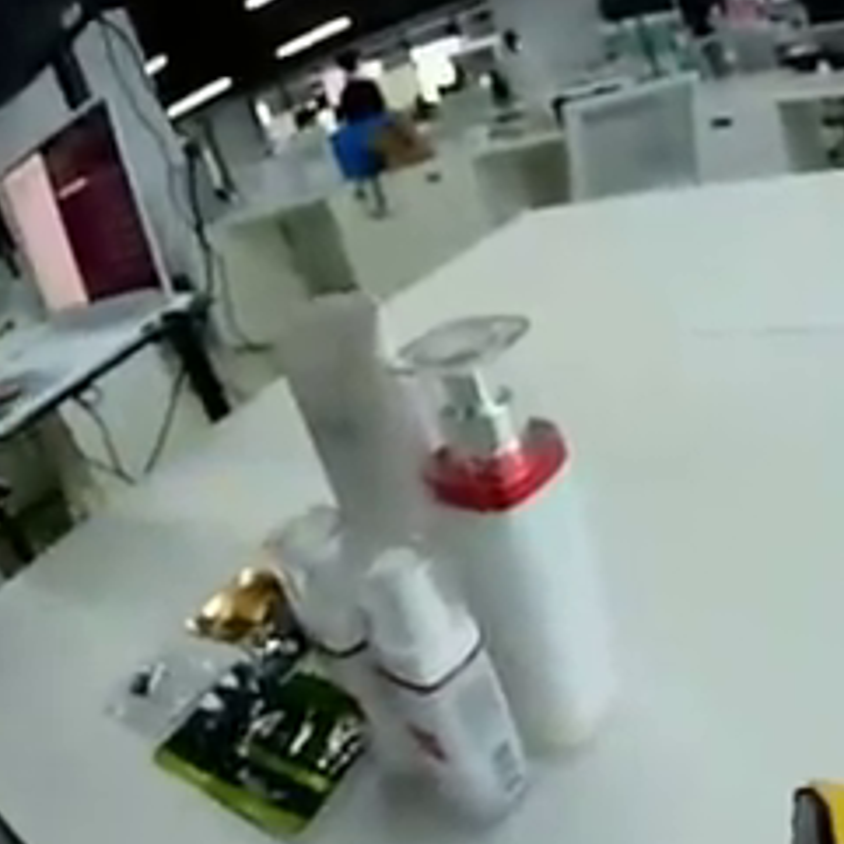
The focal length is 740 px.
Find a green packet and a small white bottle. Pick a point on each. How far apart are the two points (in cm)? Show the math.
Green packet: pixel (267, 744), depth ≈ 32.1 cm
Small white bottle: pixel (432, 660), depth ≈ 21.4 cm
Difference in the image plane ≈ 9.9 cm
Depth difference = 32.1 − 21.4 = 10.7 cm
Distance = √(difference in the image plane² + depth difference²) = √(9.9² + 10.7²) = 14.6 cm
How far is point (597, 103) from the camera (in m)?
1.72
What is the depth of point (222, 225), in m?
3.70
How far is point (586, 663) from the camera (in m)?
0.25
